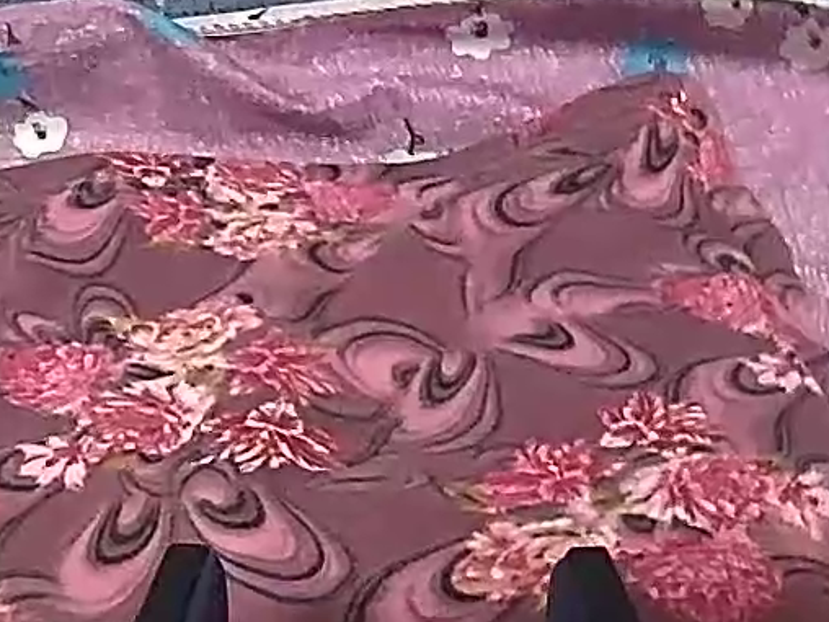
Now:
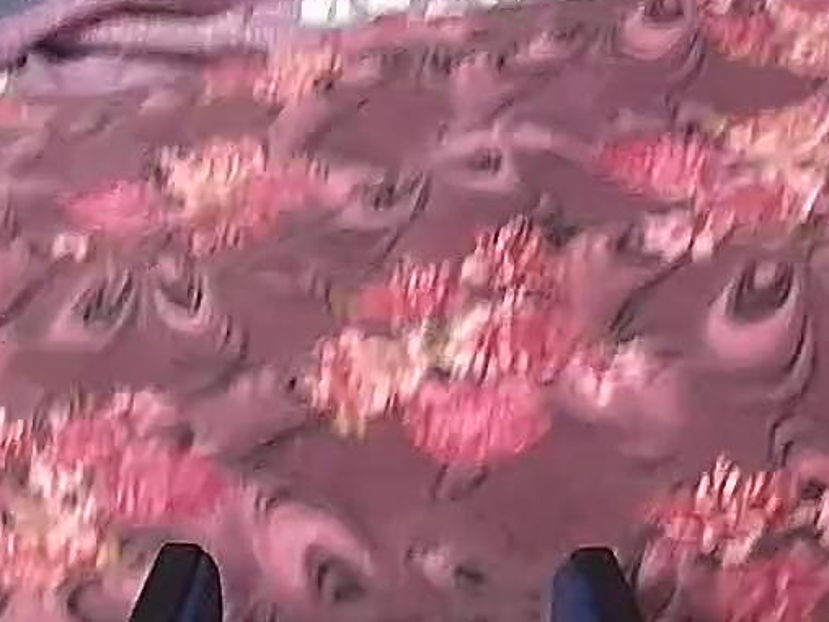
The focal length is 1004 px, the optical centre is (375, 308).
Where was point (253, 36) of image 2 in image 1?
out of view
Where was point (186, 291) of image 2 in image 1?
out of view
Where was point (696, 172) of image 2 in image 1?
[87, 384]
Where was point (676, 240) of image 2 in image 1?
[51, 467]
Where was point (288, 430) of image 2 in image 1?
out of view
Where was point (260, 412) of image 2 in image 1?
out of view
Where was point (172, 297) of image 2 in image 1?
out of view
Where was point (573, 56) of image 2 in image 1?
out of view
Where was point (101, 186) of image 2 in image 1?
out of view
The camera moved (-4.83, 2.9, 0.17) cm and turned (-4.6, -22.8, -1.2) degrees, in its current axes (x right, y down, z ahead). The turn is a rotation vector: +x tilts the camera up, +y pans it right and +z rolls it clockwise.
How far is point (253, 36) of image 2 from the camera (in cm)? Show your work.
In image 1: out of view, so can't triangulate
Depth by eye ≈ 35.1 cm
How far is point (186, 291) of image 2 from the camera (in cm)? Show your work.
In image 1: out of view, so can't triangulate
Depth by eye ≈ 23.2 cm
